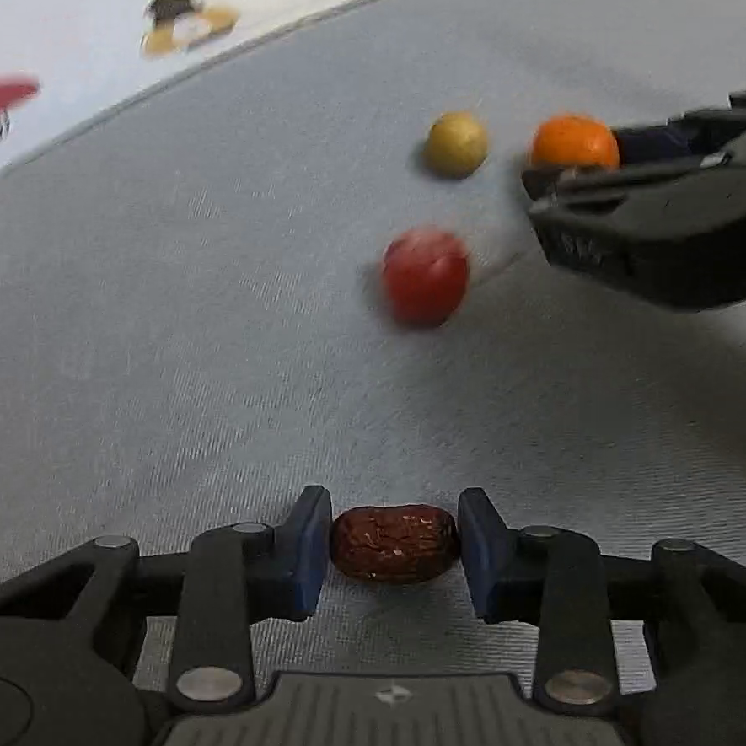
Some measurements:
If x runs from the photo's left edge rightward, is the mandarin seen at [573, 138]'s x minus the wrinkled dark red date's x positive? Answer in JSON. -> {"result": "yes"}
Making a two-panel strip of the blurred red fruit seen at [426, 277] and the mandarin seen at [573, 138] arranged as they are in the photo, which panel goes on the left, the mandarin seen at [573, 138] or the blurred red fruit seen at [426, 277]? Answer in JSON. -> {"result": "the blurred red fruit"}
Would the blurred red fruit seen at [426, 277] need a longer hook than the wrinkled dark red date to pull it in to the camera? Answer in JSON. -> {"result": "yes"}
Moving straight from the camera at a steady speed, which of the mandarin seen at [573, 138] or the wrinkled dark red date would be reached later? Answer in JSON. -> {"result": "the mandarin"}
